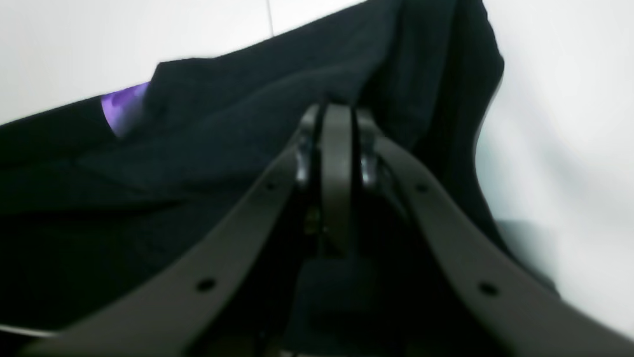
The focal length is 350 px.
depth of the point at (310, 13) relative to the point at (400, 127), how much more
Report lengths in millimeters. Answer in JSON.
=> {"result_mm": 46}
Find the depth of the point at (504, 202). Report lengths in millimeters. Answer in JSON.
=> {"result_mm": 186}
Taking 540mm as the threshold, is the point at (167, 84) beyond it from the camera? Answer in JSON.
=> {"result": false}
